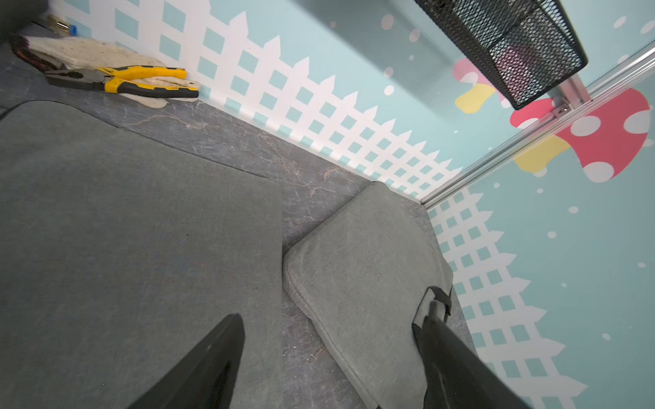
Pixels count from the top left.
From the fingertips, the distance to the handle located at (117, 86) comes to 44.5 centimeters.
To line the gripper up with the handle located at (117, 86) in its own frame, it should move 31.2 centimeters to the left and 7.6 centimeters up.
